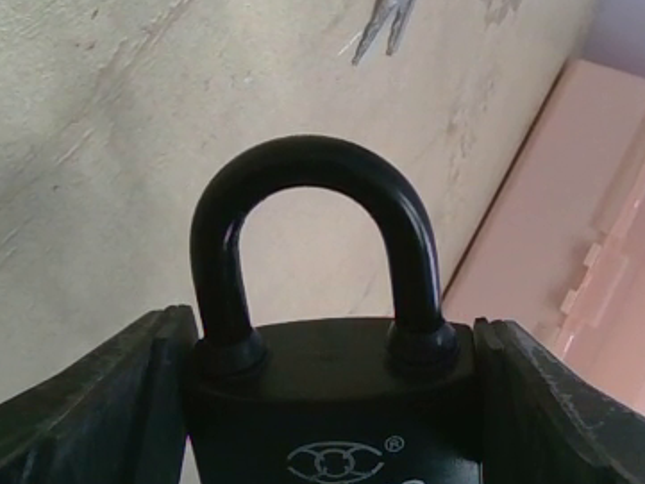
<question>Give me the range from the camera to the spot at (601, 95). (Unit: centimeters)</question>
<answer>Approx. 70.1 centimeters.</answer>
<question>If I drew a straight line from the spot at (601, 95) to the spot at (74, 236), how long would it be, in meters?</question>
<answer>Approx. 0.633 meters.</answer>
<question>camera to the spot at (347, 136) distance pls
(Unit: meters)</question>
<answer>Approx. 0.289 meters.</answer>
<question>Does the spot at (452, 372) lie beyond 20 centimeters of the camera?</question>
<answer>Nope.</answer>
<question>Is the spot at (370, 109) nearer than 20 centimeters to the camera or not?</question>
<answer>Nope.</answer>
